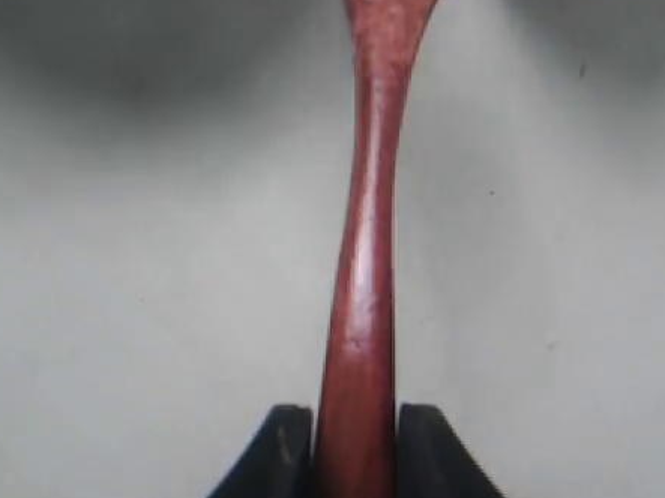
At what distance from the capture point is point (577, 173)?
281mm

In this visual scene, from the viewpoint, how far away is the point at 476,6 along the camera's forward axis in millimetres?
254

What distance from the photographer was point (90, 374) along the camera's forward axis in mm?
257

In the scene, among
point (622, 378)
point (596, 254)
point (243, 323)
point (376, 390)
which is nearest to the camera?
point (376, 390)

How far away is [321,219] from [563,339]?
11.8 cm

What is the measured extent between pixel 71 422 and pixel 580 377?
20.2cm

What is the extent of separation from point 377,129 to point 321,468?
5.1 cm

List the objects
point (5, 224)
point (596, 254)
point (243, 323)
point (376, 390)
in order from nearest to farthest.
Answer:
point (376, 390) → point (5, 224) → point (243, 323) → point (596, 254)

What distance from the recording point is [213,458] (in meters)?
0.28

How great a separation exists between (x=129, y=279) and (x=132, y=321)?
1.5cm

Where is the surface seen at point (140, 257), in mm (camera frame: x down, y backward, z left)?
(3, -249, 64)

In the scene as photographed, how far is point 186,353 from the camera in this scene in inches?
10.36

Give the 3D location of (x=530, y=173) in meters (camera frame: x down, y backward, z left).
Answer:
(-0.028, -0.276, -0.074)

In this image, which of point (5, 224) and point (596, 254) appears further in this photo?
point (596, 254)

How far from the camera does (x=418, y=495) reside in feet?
0.29

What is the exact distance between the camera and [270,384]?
0.901 feet

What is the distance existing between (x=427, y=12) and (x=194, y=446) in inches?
7.90

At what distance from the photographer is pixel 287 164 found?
0.828 ft

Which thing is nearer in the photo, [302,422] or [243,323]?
[302,422]

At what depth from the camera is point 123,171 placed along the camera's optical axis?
24.0 cm

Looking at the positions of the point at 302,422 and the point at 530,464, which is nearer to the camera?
the point at 302,422

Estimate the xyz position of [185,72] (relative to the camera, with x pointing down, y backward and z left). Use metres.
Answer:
(-0.055, -0.237, 0.046)

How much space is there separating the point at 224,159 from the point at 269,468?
0.17 meters
